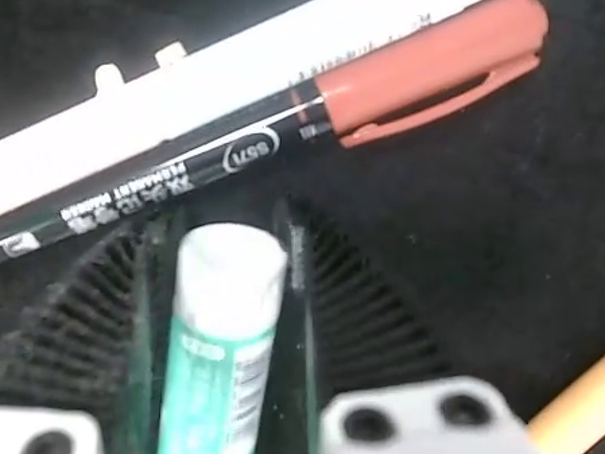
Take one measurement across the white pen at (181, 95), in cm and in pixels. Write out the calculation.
True size: about 1.4 cm
Opposite edges: (164, 57), (195, 127)
Size in pixels = sqrt((195 - 164)^2 + (127 - 57)^2) = 77 px
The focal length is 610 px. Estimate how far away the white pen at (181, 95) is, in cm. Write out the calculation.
Depth = focal length * true size / size in pixels = 610 * 1.4 / 77 = 11.1 cm
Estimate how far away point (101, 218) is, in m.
0.118
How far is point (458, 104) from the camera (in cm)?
11.5
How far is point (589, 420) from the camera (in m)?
0.131
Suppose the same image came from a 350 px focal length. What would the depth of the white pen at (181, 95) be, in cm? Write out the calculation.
Depth = focal length * true size / size in pixels = 350 * 1.4 / 77 = 6.4 cm
